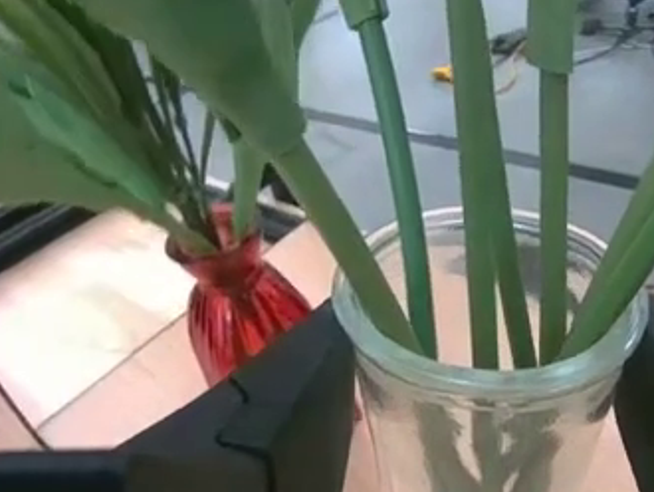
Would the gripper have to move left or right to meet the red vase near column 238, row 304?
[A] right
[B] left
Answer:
[B]
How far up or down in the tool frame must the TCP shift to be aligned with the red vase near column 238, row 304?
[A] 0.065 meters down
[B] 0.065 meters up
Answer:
[A]
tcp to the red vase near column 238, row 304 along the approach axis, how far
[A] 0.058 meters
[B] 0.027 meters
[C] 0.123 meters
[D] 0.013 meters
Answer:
[C]
